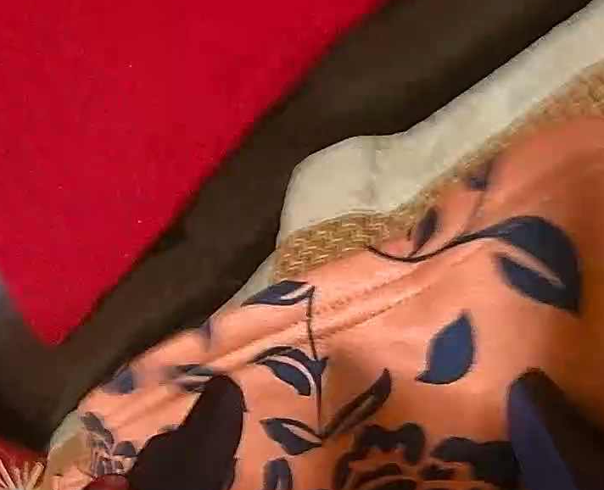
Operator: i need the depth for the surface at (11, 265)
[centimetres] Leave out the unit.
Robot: 44.7
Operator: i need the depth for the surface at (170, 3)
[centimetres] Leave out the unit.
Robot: 25.1
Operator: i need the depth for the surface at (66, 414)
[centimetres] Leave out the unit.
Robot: 56.7
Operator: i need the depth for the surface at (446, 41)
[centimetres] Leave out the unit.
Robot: 21.3
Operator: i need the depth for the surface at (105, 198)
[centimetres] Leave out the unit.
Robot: 34.8
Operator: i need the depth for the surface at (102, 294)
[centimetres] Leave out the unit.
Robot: 40.8
